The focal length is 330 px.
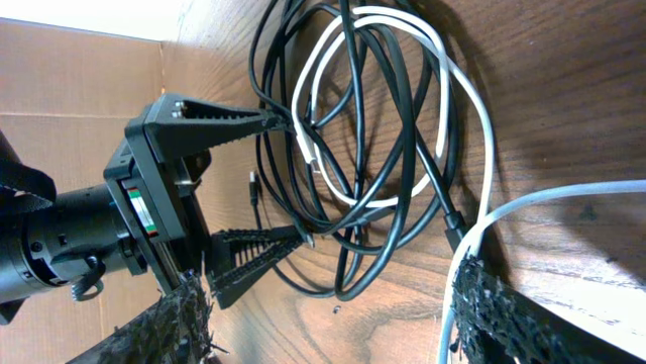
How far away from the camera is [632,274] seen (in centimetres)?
9.4

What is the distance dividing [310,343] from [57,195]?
0.206 m

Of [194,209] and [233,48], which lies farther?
[233,48]

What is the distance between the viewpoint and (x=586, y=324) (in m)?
0.104

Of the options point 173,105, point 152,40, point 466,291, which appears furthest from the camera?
point 152,40

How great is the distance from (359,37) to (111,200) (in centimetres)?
16.6

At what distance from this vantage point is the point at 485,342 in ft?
0.221

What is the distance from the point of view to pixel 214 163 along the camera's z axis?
0.483 m

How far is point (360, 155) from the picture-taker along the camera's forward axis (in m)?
0.186

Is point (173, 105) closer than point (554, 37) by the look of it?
No

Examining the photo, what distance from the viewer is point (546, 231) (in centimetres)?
11.2

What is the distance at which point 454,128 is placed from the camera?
13.8 centimetres

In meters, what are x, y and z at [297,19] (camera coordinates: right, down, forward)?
(-0.017, -0.121, 0.247)

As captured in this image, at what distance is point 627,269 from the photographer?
95mm

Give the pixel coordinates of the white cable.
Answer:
[443, 111]

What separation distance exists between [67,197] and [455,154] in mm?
213

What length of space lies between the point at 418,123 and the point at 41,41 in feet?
3.209

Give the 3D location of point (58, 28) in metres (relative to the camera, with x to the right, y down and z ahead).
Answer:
(-0.633, -0.366, 0.784)
